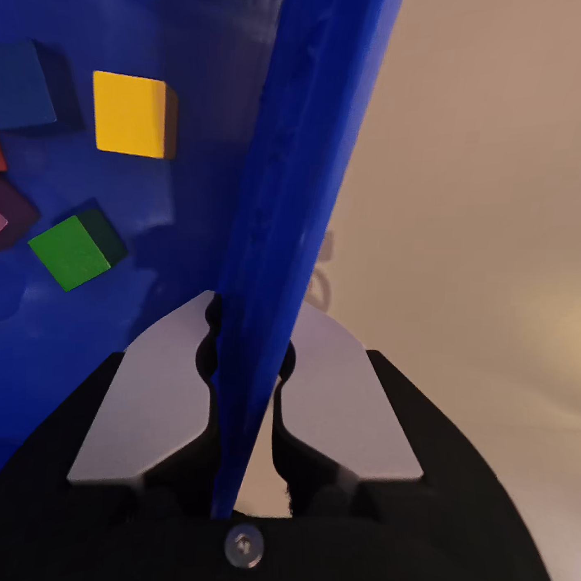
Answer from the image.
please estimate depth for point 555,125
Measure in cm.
About 17.4 cm from the camera.
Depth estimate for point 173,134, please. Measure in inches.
Looks like 5.4 in.
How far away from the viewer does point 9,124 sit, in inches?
Somewhere near 4.6 in.
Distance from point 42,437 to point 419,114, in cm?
My estimate is 18.3 cm.
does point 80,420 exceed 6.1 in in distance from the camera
No
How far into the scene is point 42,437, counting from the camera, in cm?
Around 6.2 cm.
